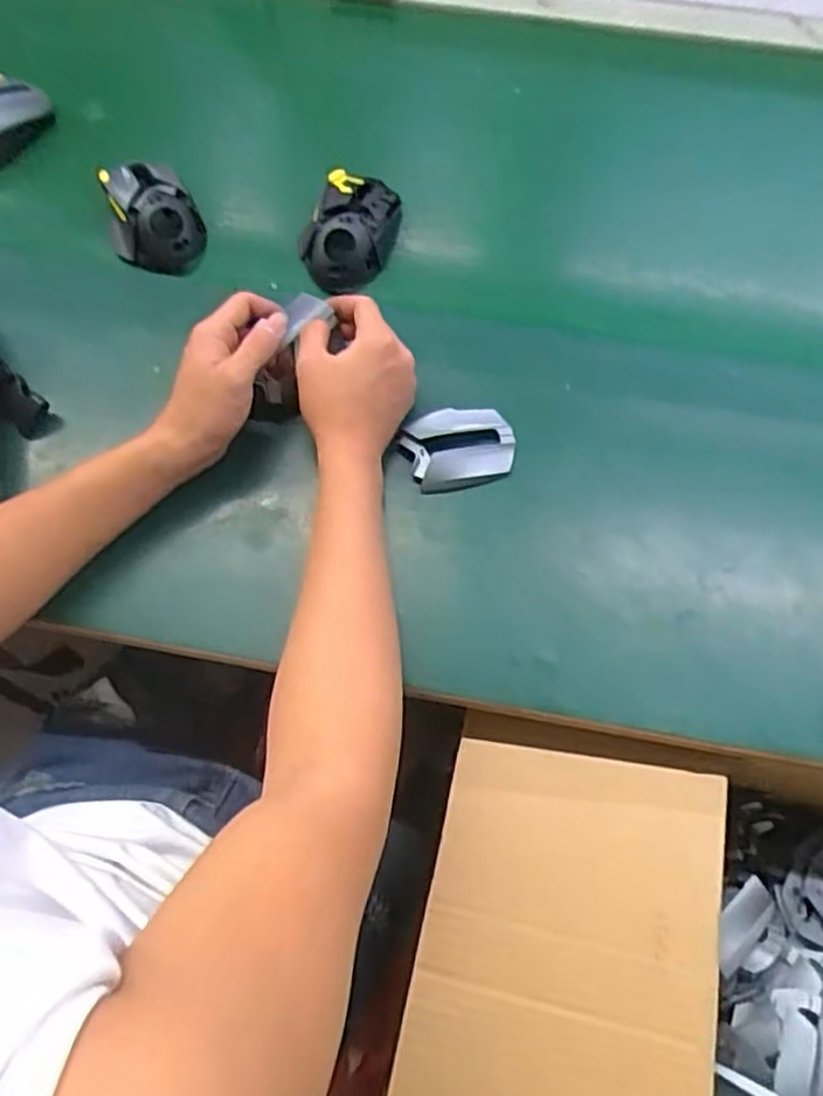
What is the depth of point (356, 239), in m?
0.600
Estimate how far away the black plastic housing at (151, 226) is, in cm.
61.6
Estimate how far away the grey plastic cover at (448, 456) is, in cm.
54.8
